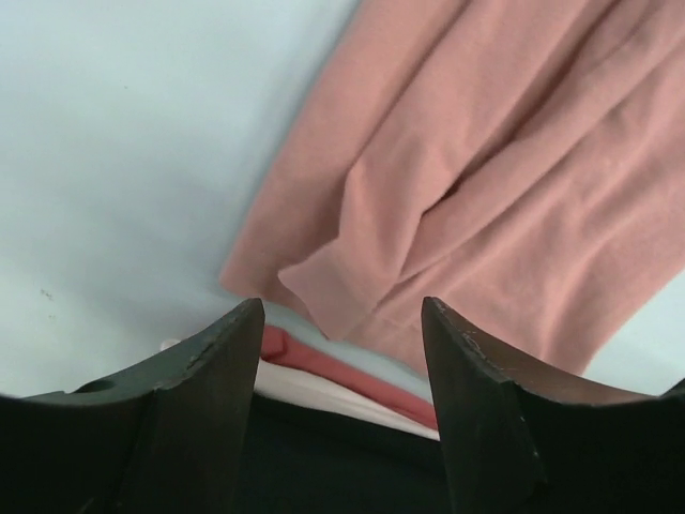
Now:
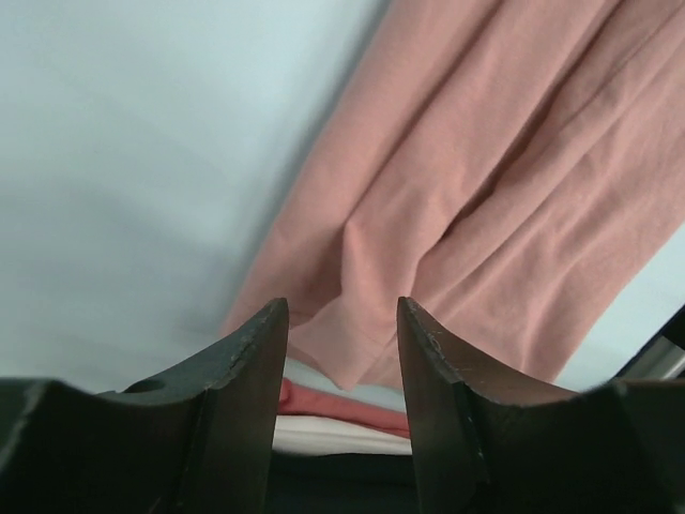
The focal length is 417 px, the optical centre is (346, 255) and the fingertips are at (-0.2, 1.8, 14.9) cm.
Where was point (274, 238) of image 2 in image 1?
[273, 177]
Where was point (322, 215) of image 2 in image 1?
[323, 160]
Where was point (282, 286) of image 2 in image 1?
[278, 228]
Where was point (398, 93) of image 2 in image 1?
[400, 35]
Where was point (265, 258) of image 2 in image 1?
[264, 197]
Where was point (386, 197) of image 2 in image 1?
[388, 145]
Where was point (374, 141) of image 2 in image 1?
[375, 84]
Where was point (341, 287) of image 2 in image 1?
[338, 236]
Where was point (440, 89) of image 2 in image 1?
[446, 32]
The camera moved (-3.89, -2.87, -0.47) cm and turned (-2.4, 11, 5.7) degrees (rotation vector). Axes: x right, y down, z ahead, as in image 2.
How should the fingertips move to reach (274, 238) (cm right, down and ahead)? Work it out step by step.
In image 1: (273, 177)
Lens distortion: small
Corrected for the turn = (273, 177) rotated by (2.4, -11, -5.7) degrees = (177, 166)
Disparity in x = 177 − 274 = -97 px
Pixels from centre = 177 − 346 = -169 px
Depth = (focal length × move right − pixels from centre × move ahead) / disparity = (417 × (-3.89) − (-169) × (-0.47)) / (-97) = (-1622.13 − 79.43) / (-97) = -1701.56 / (-97) = 17.5 cm
Right of the camera = (x − centre x) × depth / focal length = (274 − 346) × 17.5 / 417 = -3.0 cm
Down from the camera = (y − centre y) × depth / focal length = (238 − 255) × 17.5 / 417 = -0.7 cm
Offset = (right, down, depth) − fingertips = (-3.0, -0.7, 17.5) − (-0.2, 1.8, 14.9) = (-2.8, -2.5, 2.6) cm
Is that point where the fingertips would close? no
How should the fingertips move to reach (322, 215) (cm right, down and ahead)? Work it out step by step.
In image 1: (323, 160)
Lens distortion: small
Corrected for the turn = (323, 160) rotated by (2.4, -11, -5.7) degrees = (229, 145)
Disparity in x = 229 − 322 = -93 px
Pixels from centre = 229 − 346 = -117 px
Depth = (focal length × move right − pixels from centre × move ahead) / disparity = (417 × (-3.89) − (-117) × (-0.47)) / (-93) = (-1622.13 − 54.99) / (-93) = -1677.12 / (-93) = 18.0 cm
Right of the camera = (x − centre x) × depth / focal length = (322 − 346) × 18.0 / 417 = -1.0 cm
Down from the camera = (y − centre y) × depth / focal length = (215 − 255) × 18.0 / 417 = -1.7 cm
Offset = (right, down, depth) − fingertips = (-1.0, -1.7, 18.0) − (-0.2, 1.8, 14.9) = (-0.8, -3.5, 3.1) cm
Is that point where the fingertips would close? no
